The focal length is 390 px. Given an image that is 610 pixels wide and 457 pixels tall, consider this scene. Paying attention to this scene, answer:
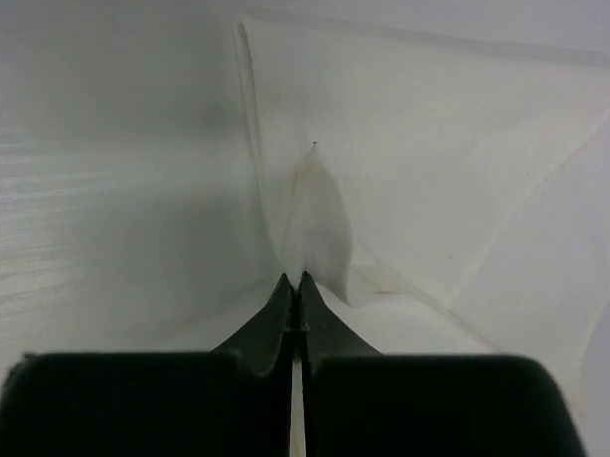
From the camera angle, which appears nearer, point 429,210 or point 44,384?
point 44,384

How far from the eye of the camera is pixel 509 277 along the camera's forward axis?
0.23 metres

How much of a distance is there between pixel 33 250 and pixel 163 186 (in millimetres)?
43

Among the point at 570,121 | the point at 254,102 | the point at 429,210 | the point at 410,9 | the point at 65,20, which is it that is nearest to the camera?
the point at 65,20

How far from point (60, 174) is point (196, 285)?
57 millimetres

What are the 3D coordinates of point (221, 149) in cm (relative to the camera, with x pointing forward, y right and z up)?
(13.7, -3.0, 2.8)

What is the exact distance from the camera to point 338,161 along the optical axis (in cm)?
15.9

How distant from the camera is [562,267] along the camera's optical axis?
0.25 m

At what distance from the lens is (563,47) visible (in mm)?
217

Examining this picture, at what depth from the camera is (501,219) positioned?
21.5 centimetres

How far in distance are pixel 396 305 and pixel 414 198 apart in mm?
52

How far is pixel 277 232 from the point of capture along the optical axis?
15.3cm

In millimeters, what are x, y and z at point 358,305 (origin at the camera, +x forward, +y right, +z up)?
(178, 25, -35)

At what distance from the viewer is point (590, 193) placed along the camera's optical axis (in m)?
0.25

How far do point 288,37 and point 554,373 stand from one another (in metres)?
0.28

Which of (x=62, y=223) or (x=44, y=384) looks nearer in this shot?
(x=44, y=384)

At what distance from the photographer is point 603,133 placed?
0.25 m

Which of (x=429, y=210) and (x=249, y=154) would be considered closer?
(x=249, y=154)

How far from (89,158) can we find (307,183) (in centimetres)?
7.7

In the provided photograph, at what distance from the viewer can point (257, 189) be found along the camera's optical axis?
14.6cm

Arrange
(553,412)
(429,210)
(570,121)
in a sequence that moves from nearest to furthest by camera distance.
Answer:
(553,412) < (429,210) < (570,121)

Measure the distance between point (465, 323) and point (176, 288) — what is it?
0.16 metres

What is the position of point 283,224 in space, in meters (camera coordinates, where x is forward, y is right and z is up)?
(0.153, -0.008, 0.002)
